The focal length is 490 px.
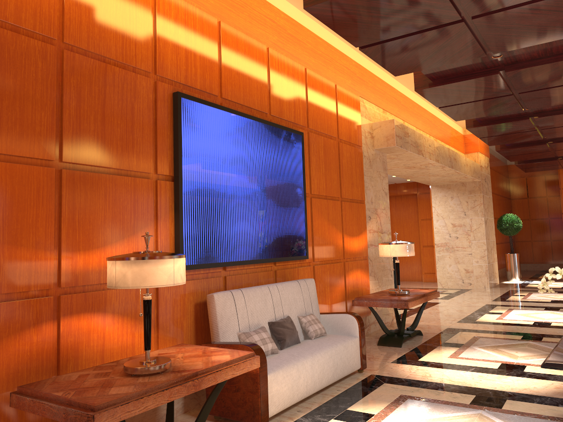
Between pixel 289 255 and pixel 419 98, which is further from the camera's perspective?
pixel 419 98

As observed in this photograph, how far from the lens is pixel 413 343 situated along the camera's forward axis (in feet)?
20.2

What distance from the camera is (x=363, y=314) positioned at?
6.69 metres

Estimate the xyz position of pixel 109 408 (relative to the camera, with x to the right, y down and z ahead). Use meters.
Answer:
(-0.81, 1.02, 2.28)

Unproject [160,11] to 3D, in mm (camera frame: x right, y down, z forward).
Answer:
(-988, -1466, 3972)

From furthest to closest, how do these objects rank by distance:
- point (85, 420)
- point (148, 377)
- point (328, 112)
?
1. point (328, 112)
2. point (148, 377)
3. point (85, 420)

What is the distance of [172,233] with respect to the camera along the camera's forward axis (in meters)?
3.87

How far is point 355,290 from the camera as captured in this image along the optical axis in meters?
6.55

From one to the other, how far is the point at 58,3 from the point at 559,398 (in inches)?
187

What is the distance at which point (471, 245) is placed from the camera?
12582 millimetres

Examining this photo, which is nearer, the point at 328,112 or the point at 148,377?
the point at 148,377

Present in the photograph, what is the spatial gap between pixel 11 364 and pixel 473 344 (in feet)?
16.8

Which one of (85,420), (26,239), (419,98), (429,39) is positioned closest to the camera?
(85,420)

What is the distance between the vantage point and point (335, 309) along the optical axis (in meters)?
6.02

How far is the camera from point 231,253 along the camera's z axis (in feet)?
14.3

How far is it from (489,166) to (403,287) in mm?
4129

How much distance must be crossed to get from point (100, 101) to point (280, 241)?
2354 millimetres

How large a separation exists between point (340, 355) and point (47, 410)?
2.69m

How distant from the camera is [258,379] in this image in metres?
3.45

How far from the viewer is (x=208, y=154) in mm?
4238

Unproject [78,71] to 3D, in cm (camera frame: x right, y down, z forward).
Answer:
(-137, -81, 329)

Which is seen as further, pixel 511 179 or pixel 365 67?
pixel 511 179

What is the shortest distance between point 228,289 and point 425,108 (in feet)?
23.8
